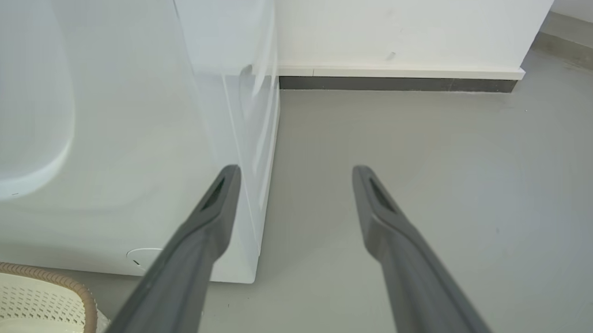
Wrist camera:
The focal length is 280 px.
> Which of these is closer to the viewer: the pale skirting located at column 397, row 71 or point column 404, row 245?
Point column 404, row 245
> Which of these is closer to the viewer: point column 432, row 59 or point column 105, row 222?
Point column 105, row 222
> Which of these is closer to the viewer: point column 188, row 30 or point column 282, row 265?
Point column 188, row 30
